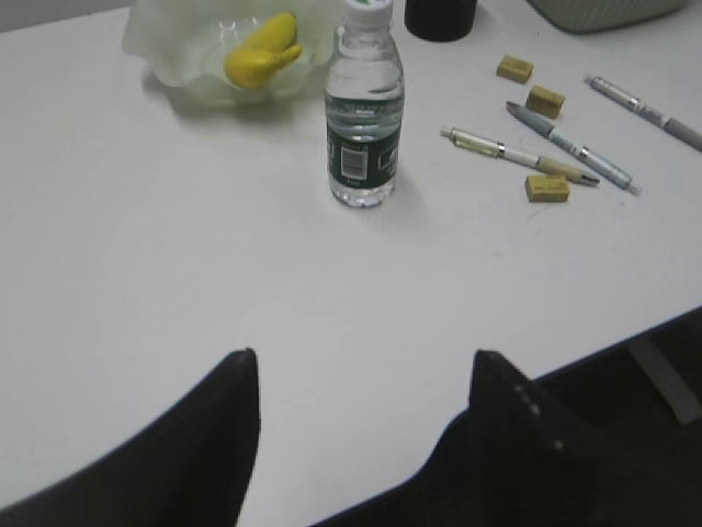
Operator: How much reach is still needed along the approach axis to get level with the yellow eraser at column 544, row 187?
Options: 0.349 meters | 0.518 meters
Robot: 0.349 meters
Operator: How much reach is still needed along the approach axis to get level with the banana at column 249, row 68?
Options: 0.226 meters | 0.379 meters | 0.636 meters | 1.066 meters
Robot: 0.379 meters
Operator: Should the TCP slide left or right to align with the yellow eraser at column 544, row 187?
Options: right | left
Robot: right
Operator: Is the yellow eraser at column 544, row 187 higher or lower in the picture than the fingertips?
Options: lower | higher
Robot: higher
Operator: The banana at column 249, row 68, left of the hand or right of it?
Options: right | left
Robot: left
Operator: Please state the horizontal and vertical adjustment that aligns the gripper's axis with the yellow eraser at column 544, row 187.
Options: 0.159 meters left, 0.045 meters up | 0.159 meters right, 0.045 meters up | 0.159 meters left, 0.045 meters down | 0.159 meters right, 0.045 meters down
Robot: 0.159 meters right, 0.045 meters down
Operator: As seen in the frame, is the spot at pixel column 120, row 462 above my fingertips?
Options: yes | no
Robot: no
